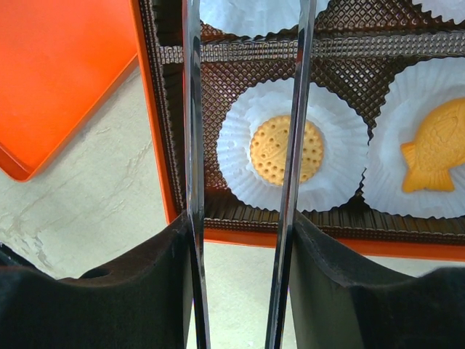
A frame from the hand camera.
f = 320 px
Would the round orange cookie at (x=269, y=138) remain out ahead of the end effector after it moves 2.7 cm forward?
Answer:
Yes.
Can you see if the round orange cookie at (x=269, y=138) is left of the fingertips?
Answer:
No.
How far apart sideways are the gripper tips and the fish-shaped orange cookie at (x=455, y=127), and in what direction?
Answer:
11.9 cm right.
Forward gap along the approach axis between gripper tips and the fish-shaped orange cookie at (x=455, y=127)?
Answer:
~5.0 cm.
